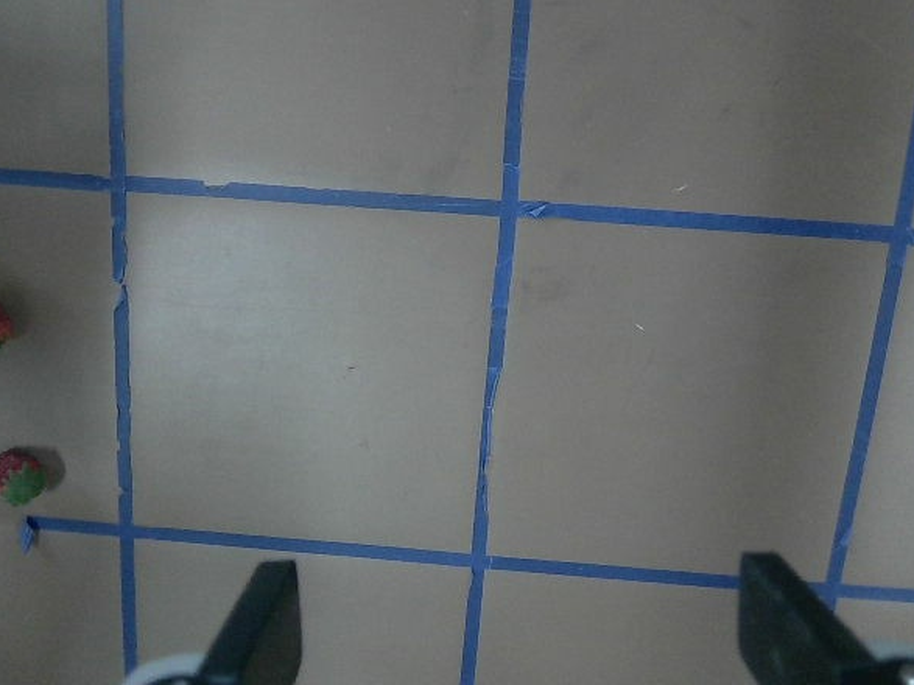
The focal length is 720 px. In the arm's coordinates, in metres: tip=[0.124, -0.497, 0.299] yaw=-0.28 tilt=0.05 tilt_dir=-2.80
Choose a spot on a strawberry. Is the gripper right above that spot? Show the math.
Strawberry: pixel (16, 478)
Going straight down, the gripper lands at: (503, 340)
Gap right in the picture ≈ -0.318 m
Gap up in the picture ≈ -0.085 m
Picture right, in the arm's axes = (cos(yaw), sin(yaw)) = (cos(-0.28), sin(-0.28)) = (0.961, -0.276)
Picture up, in the arm's axes = (-sin(yaw), cos(yaw)) = (0.276, 0.961)
Move = gap right · picture right + gap up · picture up = -0.318 · (0.961, -0.276) + (-0.085) · (0.276, 0.961) = (-0.329, 0.006) m
Target = tip + move = (0.124, -0.497) + (-0.329, 0.006) = (-0.205, -0.491) m
Length of the move = √((-0.329)² + 0.006²) = 0.329 m
Lined up (within 0.02 m)? 0.329 ≥ 0.02, so no
